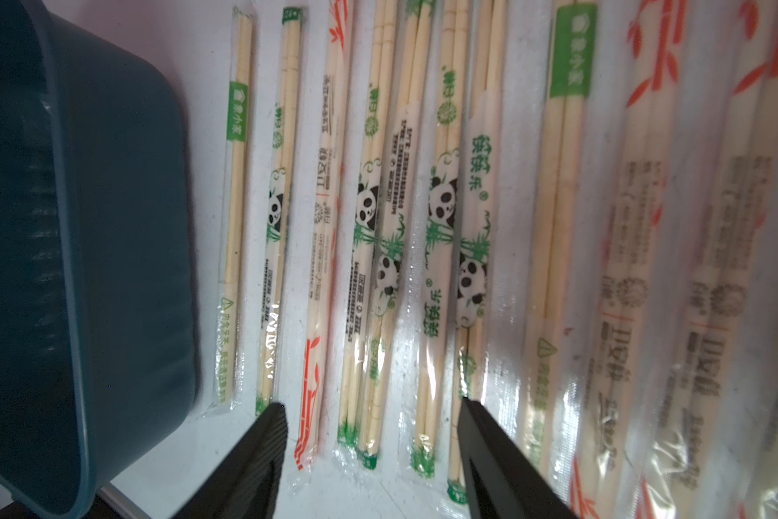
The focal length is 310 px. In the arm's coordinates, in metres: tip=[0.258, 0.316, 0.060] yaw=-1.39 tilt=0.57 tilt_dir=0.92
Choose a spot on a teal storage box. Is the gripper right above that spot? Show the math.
Teal storage box: pixel (75, 345)
Spot straight below the gripper: (421, 362)
Offset right in the image ≈ -0.137 m
Offset up in the image ≈ 0.007 m
Image right, in the arm's axes = (cos(yaw), sin(yaw)) = (cos(-1.39), sin(-1.39)) = (0.180, -0.984)
Image up, in the arm's axes = (-sin(yaw), cos(yaw)) = (0.984, 0.180)
Move = offset right × image right + offset up × image up = -0.137 × (0.180, -0.984) + 0.007 × (0.984, 0.180) = (-0.018, 0.136) m
Target = tip + move = (0.258, 0.316) + (-0.018, 0.136) = (0.240, 0.452) m
Length of the move = √((-0.018)² + 0.136²) = 0.137 m
Lined up (within 0.02 m)? 0.137 ≥ 0.02, so no
